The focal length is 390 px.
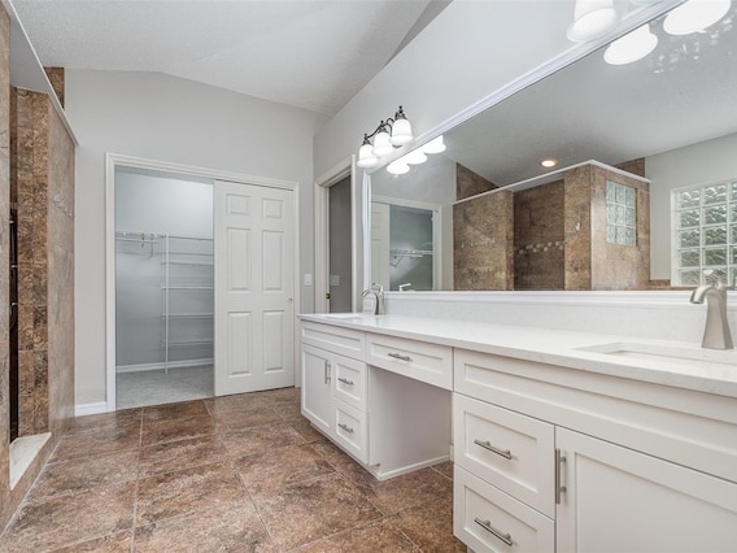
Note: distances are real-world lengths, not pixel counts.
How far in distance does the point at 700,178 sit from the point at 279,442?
8.13 ft

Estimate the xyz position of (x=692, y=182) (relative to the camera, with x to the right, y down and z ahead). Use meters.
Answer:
(1.03, -0.30, 1.21)

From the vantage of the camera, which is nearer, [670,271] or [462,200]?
[670,271]

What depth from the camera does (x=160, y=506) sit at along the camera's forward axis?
1.78 m

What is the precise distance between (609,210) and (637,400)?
2.71 feet

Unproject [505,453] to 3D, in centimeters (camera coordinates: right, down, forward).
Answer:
(43, 55, 119)

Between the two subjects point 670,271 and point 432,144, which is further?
point 432,144

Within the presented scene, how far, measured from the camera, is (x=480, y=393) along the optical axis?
4.23 ft

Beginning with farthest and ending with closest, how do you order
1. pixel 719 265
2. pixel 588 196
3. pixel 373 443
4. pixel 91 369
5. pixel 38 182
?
pixel 91 369, pixel 38 182, pixel 373 443, pixel 588 196, pixel 719 265

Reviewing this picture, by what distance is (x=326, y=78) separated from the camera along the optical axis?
3.53m

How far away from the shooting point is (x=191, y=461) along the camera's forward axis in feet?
7.38

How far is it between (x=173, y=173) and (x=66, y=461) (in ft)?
7.66

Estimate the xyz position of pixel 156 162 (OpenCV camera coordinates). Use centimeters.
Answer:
(-182, -98, 339)

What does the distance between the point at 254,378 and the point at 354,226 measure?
1.78 metres

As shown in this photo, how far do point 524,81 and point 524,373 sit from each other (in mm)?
1341

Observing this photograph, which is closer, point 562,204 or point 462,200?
point 562,204

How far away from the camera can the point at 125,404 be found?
341cm

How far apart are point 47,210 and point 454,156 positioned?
243cm

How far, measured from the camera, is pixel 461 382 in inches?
54.1

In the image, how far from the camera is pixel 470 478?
4.35 ft

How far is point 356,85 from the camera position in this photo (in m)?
3.66

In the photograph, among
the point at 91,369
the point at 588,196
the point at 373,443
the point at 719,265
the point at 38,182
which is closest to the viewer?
the point at 719,265

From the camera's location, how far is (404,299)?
2.70 meters
